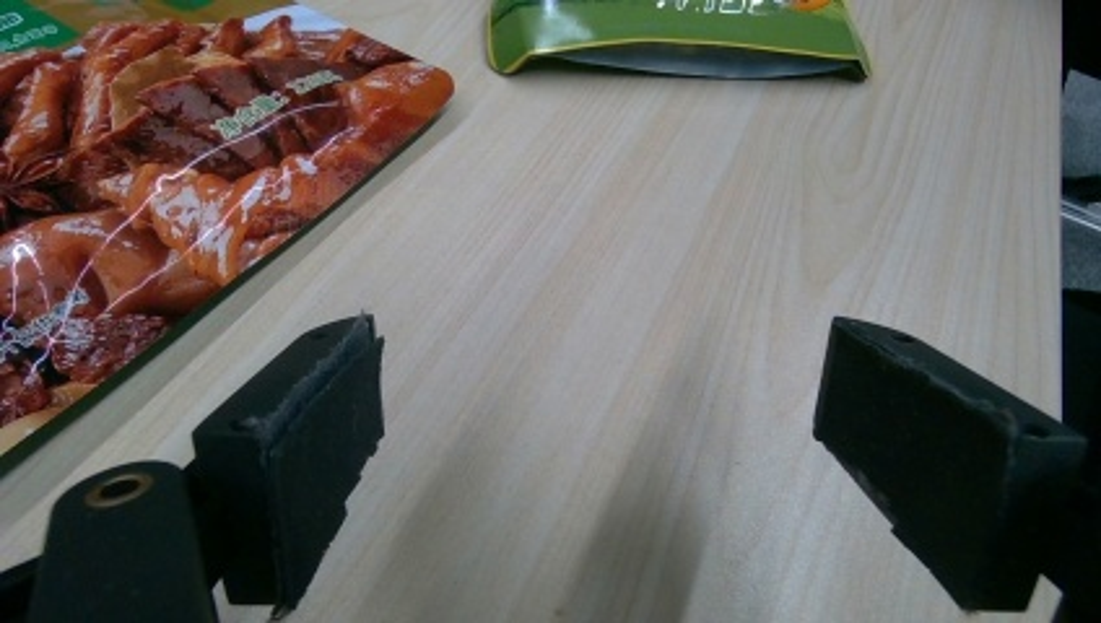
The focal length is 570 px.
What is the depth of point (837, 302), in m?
0.158
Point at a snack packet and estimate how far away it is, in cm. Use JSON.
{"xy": [689, 37], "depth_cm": 19.1}
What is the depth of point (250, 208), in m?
0.145
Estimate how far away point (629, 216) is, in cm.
16.6
